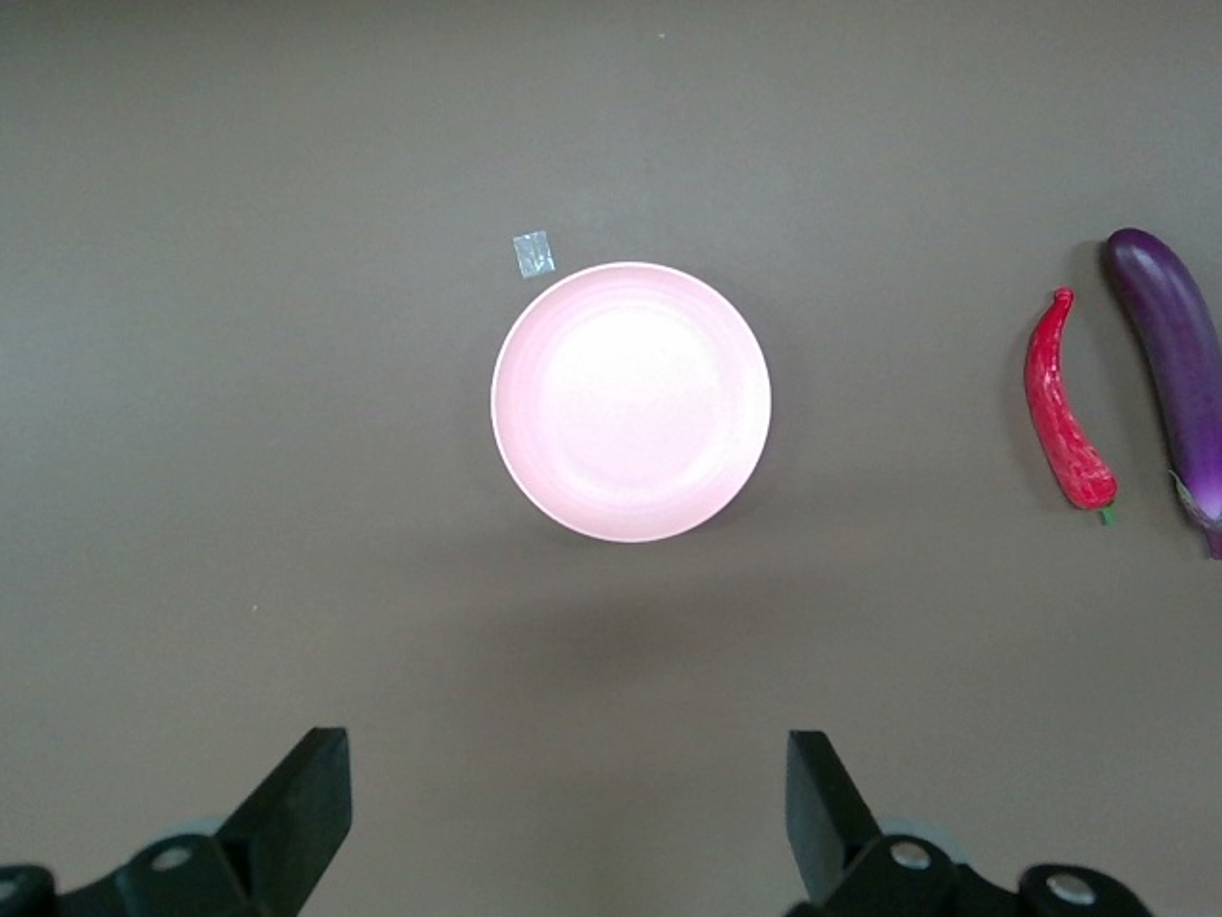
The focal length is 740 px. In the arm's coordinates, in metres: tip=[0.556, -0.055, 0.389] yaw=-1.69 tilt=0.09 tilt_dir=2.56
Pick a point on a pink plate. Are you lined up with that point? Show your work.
Pink plate: at (631, 381)
Where the gripper would land: (623, 463)
Offset right in the picture ≈ 0.007 m
Offset up in the picture ≈ 0.060 m
Picture right, in the arm's axes = (cos(yaw), sin(yaw)) = (cos(-1.69), sin(-1.69)) = (-0.119, -0.993)
Picture up, in the arm's axes = (-sin(yaw), cos(yaw)) = (0.993, -0.119)
Move = offset right · picture right + offset up · picture up = 0.007 · (-0.119, -0.993) + 0.060 · (0.993, -0.119) = (0.059, -0.014) m
Target = tip + move = (0.556, -0.055) + (0.059, -0.014) = (0.615, -0.069) m
Length of the move = √(0.059² + (-0.014)²) = 0.061 m
Lined up (within 0.02 m)? 0.061 ≥ 0.02, so no
